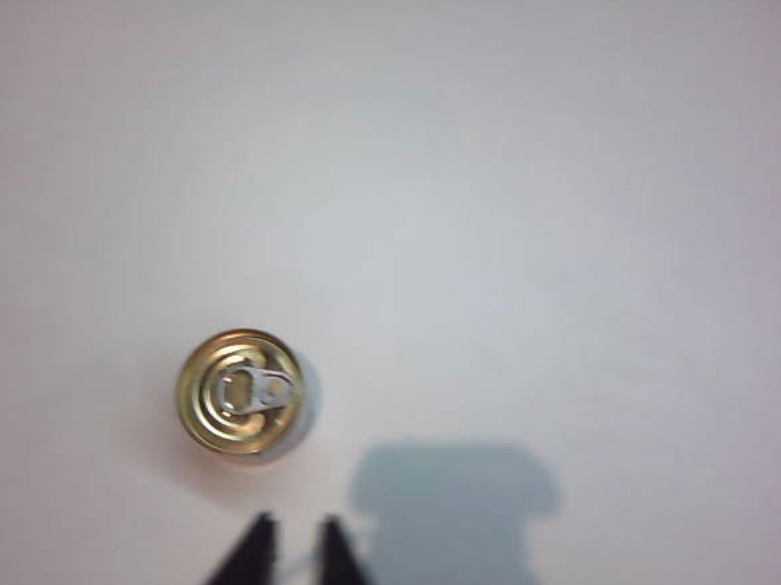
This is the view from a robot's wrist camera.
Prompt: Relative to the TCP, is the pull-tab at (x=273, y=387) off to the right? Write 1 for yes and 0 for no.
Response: 0

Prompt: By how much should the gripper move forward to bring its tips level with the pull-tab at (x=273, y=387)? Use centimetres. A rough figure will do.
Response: 14 centimetres

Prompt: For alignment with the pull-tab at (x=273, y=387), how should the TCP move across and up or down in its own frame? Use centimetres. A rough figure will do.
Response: 3 centimetres to the left, 9 centimetres down

